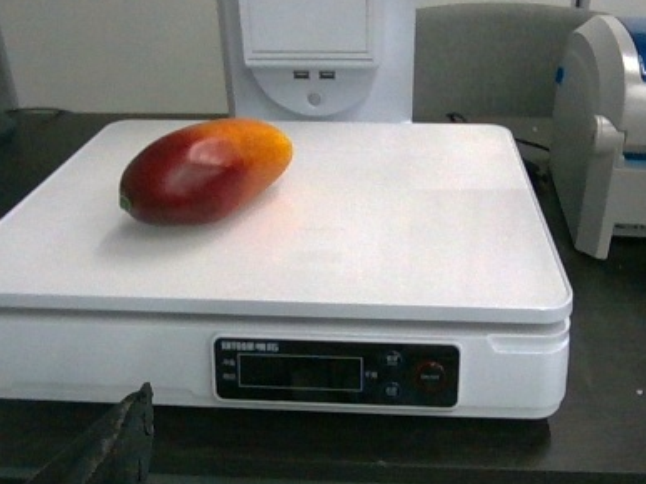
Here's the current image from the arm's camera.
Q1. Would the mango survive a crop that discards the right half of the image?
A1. Yes

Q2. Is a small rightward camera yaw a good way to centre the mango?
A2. No

